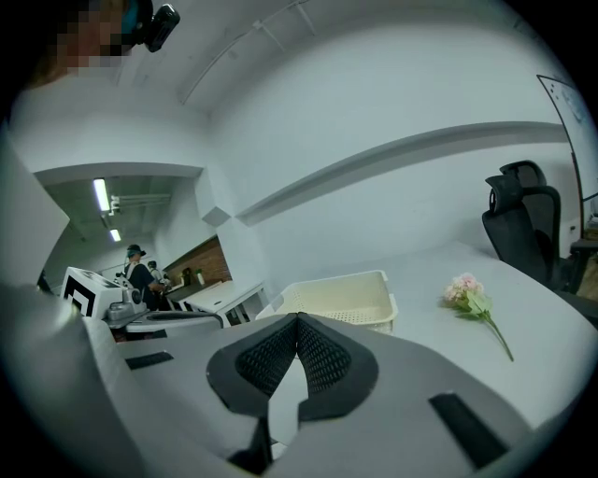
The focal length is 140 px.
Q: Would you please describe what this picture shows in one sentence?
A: A gripper with dark, textured fingers points toward a white table holding a cream plastic basket and a pink artificial-looking flower with a green stem, with an office chair to the right and people working in the background on the left.
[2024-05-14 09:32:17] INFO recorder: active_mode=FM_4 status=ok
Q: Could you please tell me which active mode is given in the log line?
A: FM_4
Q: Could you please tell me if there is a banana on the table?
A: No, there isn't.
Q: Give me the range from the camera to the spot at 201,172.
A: about 1316mm
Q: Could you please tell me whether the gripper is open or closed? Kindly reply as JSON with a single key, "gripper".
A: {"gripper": "closed"}
